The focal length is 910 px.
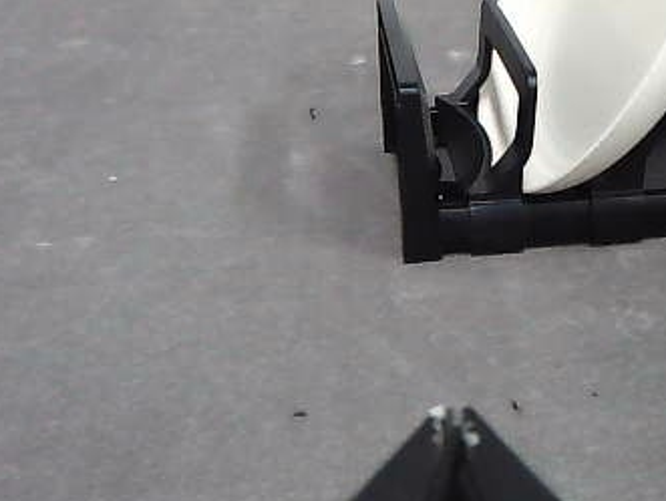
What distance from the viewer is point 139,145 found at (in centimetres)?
48.6

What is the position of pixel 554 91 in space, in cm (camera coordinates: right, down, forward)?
(10.1, -7.3, 41.0)

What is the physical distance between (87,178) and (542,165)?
0.719 ft

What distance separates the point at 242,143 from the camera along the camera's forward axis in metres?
0.483

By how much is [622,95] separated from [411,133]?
0.086 meters

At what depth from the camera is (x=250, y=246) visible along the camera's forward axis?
39.8 cm

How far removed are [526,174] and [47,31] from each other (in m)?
0.393

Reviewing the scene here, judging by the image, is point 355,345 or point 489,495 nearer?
point 489,495

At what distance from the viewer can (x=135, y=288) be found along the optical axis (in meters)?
0.376

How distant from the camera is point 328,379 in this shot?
32.1 cm

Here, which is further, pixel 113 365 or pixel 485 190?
pixel 485 190

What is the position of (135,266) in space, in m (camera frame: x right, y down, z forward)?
(-0.080, 0.007, 0.390)

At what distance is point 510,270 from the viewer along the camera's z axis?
0.370 m

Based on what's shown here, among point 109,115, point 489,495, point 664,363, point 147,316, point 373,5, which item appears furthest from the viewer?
point 373,5

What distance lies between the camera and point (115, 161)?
1.546 ft

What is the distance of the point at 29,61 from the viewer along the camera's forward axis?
0.595 meters

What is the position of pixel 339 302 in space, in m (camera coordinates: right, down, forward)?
(0.002, 0.020, 0.359)

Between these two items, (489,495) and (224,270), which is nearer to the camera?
(489,495)

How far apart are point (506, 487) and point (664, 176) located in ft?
1.147

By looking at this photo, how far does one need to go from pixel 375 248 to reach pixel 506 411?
112mm

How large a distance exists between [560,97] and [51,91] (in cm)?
30.1

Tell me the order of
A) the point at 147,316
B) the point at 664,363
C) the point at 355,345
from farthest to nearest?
the point at 147,316
the point at 355,345
the point at 664,363

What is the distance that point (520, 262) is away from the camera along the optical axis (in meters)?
0.374
